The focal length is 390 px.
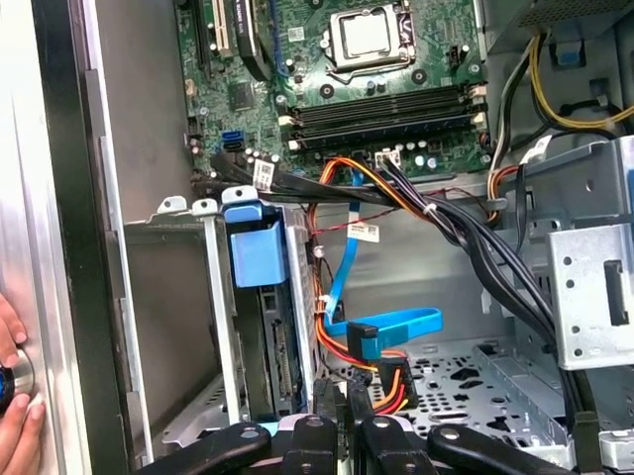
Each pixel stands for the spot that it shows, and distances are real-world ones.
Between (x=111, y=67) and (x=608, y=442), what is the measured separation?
0.32m

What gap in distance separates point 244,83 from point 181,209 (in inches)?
7.13

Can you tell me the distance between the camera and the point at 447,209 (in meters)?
0.26

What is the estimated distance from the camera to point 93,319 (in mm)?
178

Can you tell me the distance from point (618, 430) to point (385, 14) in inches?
12.22

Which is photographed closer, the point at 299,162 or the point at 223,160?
the point at 223,160

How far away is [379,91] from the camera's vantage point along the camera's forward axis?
0.32m

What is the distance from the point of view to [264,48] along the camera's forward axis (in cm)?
27.8

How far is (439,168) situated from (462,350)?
152mm

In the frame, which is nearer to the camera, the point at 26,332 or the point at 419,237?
the point at 419,237

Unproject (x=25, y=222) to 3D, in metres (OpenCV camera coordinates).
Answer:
(-0.276, -0.020, 0.369)

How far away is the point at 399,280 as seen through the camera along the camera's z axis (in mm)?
337

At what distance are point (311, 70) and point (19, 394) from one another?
393mm

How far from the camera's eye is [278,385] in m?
0.19

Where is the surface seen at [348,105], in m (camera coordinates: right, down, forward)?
(0.026, -0.110, 0.312)

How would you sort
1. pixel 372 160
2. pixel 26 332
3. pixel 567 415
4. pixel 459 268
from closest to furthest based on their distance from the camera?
pixel 567 415 < pixel 372 160 < pixel 459 268 < pixel 26 332

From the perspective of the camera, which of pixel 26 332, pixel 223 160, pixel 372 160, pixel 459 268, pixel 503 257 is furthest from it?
pixel 26 332

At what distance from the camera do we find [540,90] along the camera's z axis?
0.28 metres

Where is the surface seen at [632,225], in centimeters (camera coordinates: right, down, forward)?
(13.5, -0.8, 16.6)

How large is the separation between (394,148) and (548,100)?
131 millimetres

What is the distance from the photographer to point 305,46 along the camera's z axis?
322 millimetres

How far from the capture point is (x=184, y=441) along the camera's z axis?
19.3cm
